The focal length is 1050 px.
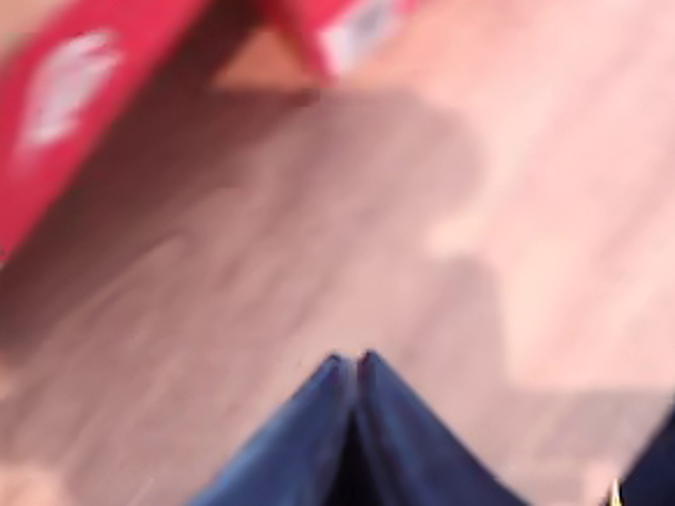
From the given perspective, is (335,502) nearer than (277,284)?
Yes

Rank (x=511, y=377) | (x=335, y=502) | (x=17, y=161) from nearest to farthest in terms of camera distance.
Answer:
(x=335, y=502) < (x=17, y=161) < (x=511, y=377)

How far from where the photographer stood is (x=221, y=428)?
0.260 metres

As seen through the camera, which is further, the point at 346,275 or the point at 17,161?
the point at 346,275

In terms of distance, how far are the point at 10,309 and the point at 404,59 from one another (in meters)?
0.119

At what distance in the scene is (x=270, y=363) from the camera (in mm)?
261

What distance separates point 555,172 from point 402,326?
0.054 m

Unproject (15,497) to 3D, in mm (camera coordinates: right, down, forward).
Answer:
(-78, 59, 261)

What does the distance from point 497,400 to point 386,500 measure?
0.522 feet

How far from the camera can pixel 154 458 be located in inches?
10.23

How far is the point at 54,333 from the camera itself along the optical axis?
266 mm

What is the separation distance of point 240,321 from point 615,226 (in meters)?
0.095

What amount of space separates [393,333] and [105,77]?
0.396 ft

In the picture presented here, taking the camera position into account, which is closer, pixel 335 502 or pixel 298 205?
pixel 335 502

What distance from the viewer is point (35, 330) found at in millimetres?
267

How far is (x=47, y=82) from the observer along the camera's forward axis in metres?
0.146

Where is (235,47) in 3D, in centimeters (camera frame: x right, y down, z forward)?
(-2.7, -5.4, 27.4)

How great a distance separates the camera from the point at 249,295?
0.864 ft

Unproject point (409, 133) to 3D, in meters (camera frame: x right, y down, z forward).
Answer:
(0.018, -0.031, 0.265)

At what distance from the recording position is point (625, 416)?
0.826 ft

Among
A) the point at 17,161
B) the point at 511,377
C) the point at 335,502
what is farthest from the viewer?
the point at 511,377

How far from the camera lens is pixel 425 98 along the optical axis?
0.874 ft

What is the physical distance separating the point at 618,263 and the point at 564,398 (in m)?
0.035
